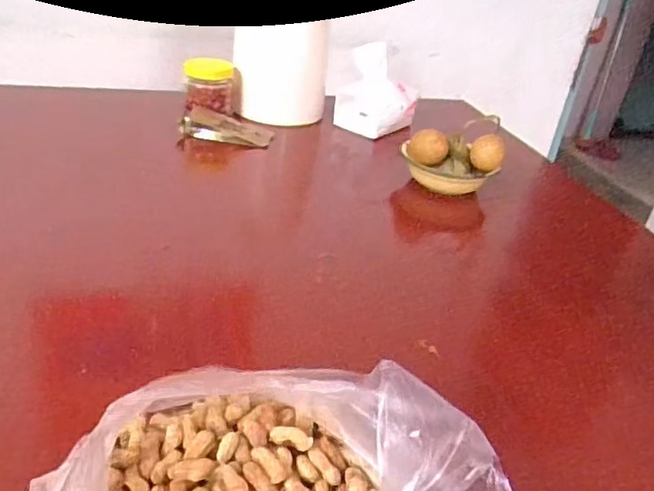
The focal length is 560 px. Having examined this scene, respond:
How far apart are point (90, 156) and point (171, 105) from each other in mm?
150

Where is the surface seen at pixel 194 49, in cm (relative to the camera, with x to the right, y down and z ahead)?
(-32.5, -48.3, 137.3)

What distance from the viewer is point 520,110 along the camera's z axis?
5.657 ft

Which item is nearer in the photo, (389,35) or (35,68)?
(35,68)

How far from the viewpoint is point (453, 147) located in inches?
29.20

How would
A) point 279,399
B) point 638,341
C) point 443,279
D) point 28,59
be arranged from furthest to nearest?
1. point 28,59
2. point 443,279
3. point 638,341
4. point 279,399

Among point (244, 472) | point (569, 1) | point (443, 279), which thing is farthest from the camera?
point (569, 1)

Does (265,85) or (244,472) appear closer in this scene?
(244,472)

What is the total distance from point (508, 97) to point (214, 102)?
3.674 ft

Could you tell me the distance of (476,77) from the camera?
1.683m

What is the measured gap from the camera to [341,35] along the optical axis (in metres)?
1.587

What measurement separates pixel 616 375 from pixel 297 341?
1.439 feet

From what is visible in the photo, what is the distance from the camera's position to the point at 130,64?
52.19 inches

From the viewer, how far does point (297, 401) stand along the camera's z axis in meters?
0.370

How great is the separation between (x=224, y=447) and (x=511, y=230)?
2.671 feet

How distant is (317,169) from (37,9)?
0.826 meters

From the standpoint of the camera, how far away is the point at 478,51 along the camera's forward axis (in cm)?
164.5

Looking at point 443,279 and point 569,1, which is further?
point 569,1

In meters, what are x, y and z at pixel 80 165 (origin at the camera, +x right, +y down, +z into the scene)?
(-0.366, -0.119, 0.828)

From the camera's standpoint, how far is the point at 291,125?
0.937 meters

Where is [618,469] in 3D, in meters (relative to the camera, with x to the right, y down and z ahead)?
(0.358, 0.275, 0.692)

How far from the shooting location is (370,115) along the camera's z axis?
0.903m

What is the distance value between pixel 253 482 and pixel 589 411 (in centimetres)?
57.9
